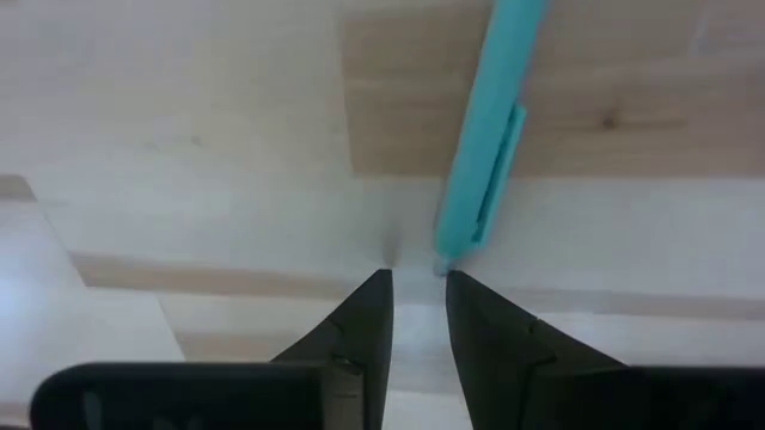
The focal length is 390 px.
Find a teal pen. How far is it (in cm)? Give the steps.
Location: (484, 133)
Edges: (462, 129), (517, 143)
Apparent size = √((517 - 462)² + (143 - 129)²) = 57 px
True size ≈ 1.3 cm
Distance from the camera = focal length × true size / apparent size = 390 × 1.3 / 57 = 8.9 cm
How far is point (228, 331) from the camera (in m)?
0.139
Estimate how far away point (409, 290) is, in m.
0.119
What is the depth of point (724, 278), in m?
0.103
